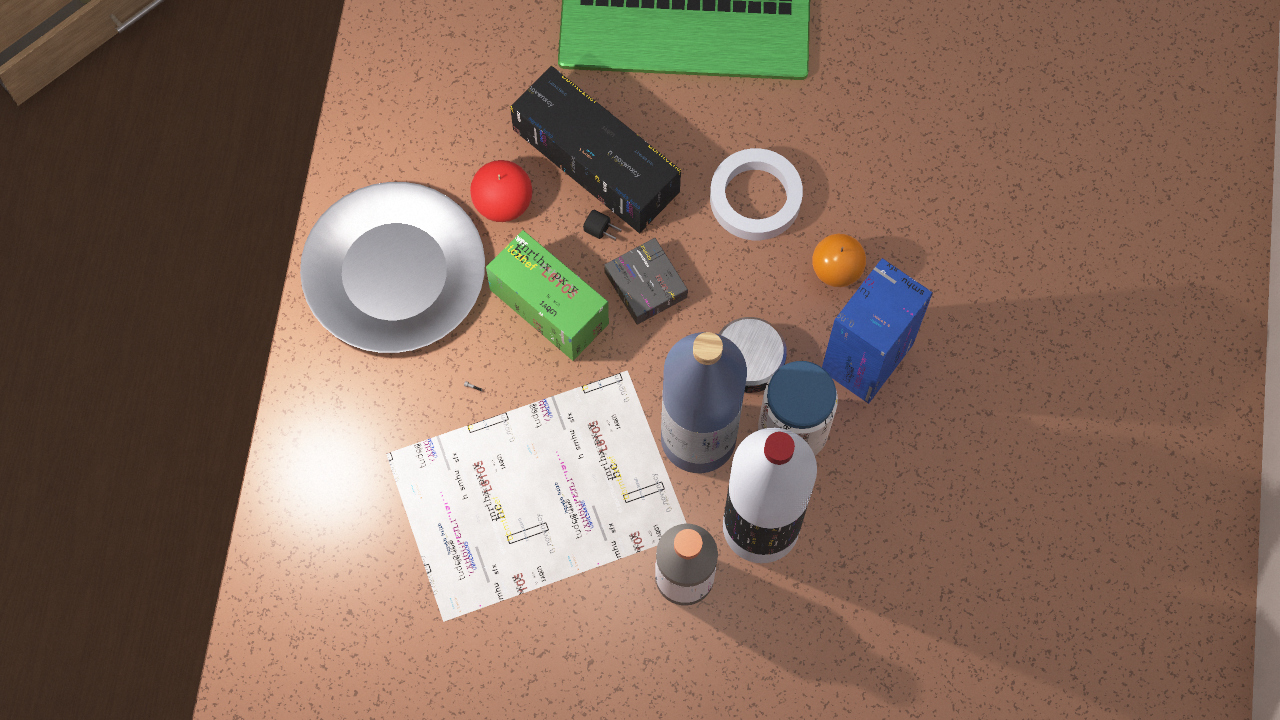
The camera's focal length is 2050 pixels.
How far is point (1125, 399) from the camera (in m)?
2.39
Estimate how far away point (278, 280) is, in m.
3.35
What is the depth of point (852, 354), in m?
2.29
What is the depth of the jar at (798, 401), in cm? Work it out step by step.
True span ≈ 8.1 cm
Edge pixels: (765, 387), (833, 417)
Span in pixels = √((833 - 765)² + (417 - 387)²) = 74 px
Depth = focal length × true span / span in pixels = 2050 × 8.1 / 74 = 224.4 cm
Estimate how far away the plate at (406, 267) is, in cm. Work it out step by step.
True span ≈ 21.7 cm
Edge pixels: (301, 267), (484, 267)
Span in pixels = 484 - 301 = 183 px
Depth = focal length × true span / span in pixels = 2050 × 21.7 / 183 = 243.1 cm
